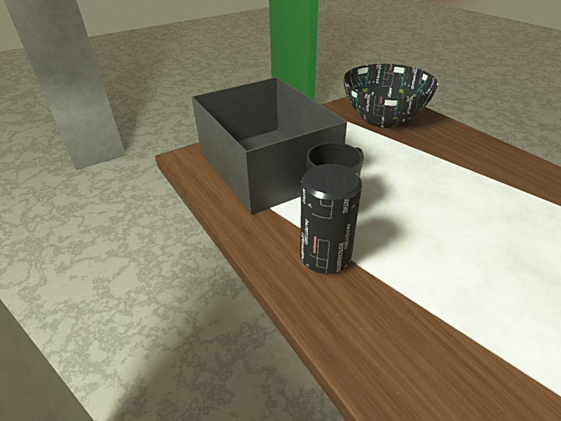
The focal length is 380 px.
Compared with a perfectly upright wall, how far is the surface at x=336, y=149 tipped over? about 0 deg
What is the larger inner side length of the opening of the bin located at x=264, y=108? about 0.203 m
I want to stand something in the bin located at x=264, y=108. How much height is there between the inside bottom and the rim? about 0.104 m
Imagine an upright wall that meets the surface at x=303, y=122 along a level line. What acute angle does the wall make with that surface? about 0 deg
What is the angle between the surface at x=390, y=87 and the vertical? about 33 deg
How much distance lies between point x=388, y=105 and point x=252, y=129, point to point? about 0.251 m
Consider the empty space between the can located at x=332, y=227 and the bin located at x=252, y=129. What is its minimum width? about 0.090 m
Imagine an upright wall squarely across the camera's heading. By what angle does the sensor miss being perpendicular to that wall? about 50 deg
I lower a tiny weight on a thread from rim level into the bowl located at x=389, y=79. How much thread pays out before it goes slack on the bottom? about 0.074 m
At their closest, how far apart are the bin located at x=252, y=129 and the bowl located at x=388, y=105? about 0.121 m
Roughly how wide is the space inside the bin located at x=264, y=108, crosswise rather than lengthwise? about 0.158 m
